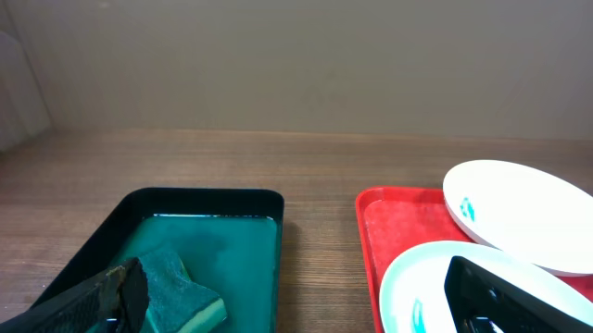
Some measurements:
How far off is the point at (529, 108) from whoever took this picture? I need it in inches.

22.7 in

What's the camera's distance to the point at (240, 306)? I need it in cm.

26.8 cm

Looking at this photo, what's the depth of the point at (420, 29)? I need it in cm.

51.2 cm

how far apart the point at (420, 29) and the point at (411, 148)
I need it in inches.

8.2 in

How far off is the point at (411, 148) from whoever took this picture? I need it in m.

0.561 m

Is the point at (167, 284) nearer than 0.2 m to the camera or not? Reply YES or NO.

NO

